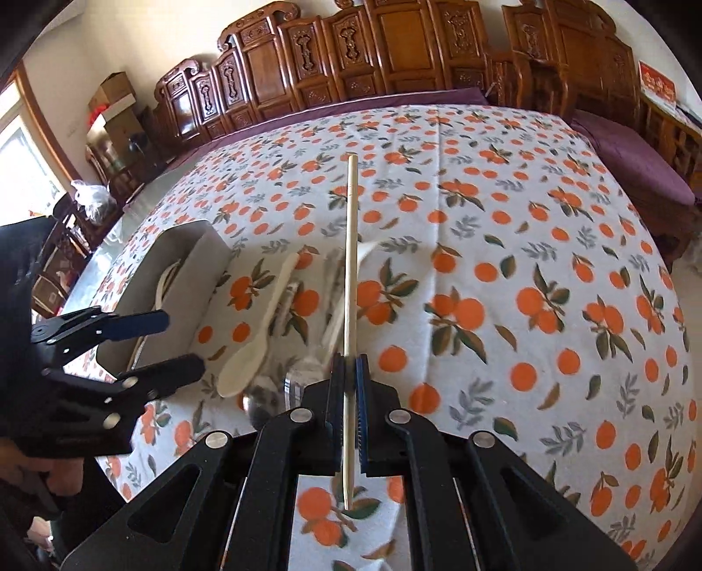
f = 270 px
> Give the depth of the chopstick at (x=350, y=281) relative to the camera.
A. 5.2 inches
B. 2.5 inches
A.
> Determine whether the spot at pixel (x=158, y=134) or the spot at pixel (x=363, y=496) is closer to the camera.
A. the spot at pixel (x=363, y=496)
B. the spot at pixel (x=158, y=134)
A.
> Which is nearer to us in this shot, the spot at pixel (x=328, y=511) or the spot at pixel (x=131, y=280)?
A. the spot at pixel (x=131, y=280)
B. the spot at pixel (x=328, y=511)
B.
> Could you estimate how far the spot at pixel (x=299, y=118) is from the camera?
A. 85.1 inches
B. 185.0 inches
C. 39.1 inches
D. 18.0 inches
C.
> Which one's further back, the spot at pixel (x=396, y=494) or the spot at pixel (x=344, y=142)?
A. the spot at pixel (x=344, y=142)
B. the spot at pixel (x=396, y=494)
A.
